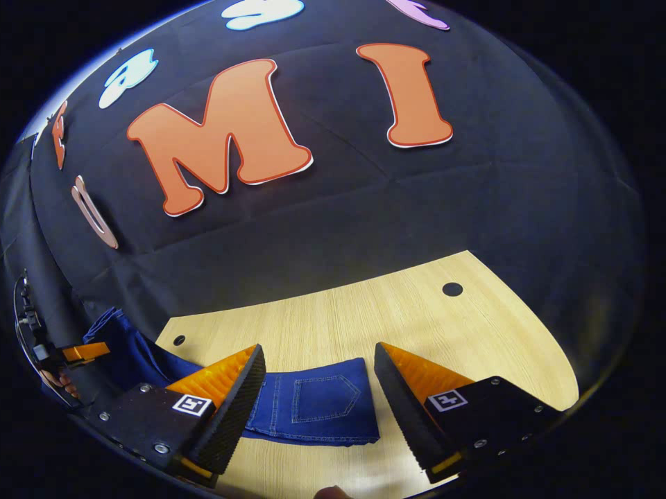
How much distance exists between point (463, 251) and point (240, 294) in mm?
682

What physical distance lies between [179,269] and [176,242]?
111mm

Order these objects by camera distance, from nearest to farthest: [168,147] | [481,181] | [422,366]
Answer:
[422,366] → [168,147] → [481,181]

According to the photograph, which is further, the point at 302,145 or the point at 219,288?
the point at 219,288

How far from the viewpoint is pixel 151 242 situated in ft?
1.463

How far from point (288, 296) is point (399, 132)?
55.3 cm

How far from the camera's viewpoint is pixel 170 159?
333 millimetres

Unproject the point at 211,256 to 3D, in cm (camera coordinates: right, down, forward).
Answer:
(-30.5, 1.7, 49.8)

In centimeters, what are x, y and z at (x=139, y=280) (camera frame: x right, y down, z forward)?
(-63.9, 11.3, 51.9)

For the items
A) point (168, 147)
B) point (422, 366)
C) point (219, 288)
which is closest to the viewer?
point (422, 366)

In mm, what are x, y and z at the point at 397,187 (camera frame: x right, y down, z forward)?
(142, -152, 449)

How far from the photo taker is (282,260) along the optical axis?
1.749 feet

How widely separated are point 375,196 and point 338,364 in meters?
0.396

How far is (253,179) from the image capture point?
0.397 meters

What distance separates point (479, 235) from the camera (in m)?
0.552

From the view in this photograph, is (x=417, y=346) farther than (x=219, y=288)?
No

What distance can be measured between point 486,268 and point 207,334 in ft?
2.769

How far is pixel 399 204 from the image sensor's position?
47.4 centimetres

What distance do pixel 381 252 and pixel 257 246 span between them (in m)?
0.306

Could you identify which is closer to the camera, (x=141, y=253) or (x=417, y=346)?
(x=417, y=346)

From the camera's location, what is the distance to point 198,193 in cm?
39.1

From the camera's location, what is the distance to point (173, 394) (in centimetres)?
5.8

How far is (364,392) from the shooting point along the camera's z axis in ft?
0.989
